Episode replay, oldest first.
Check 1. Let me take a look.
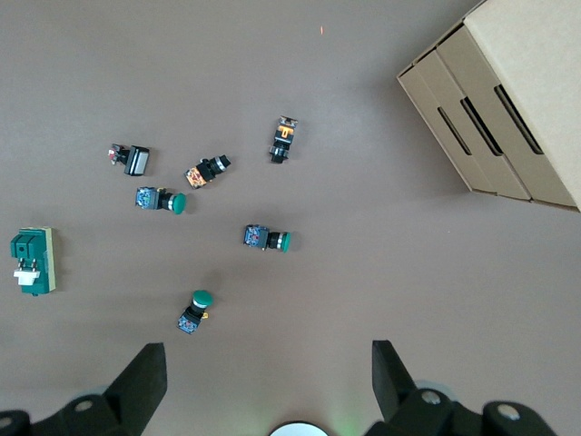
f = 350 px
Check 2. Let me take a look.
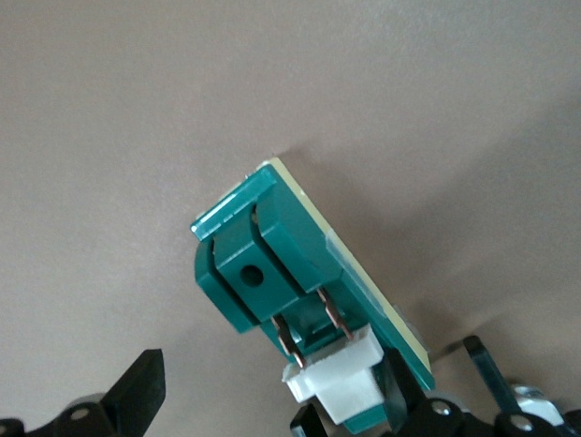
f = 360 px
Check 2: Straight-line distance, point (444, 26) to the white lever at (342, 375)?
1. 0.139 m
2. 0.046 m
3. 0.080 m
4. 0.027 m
1. 0.139 m

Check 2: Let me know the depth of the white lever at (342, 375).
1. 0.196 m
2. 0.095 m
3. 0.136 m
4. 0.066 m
3. 0.136 m

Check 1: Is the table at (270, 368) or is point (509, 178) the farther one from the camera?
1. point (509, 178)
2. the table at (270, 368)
2. the table at (270, 368)

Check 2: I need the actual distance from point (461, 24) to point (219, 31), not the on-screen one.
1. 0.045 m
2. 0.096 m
2. 0.096 m

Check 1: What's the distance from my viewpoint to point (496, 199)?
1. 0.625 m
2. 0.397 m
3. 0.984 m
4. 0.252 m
1. 0.625 m

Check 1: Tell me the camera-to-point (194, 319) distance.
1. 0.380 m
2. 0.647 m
2. 0.647 m

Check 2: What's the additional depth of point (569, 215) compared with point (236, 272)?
0.021 m

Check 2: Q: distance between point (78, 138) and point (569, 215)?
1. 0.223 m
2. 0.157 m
1. 0.223 m

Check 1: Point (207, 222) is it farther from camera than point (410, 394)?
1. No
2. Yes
2. Yes

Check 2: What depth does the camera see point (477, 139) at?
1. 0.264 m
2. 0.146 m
2. 0.146 m

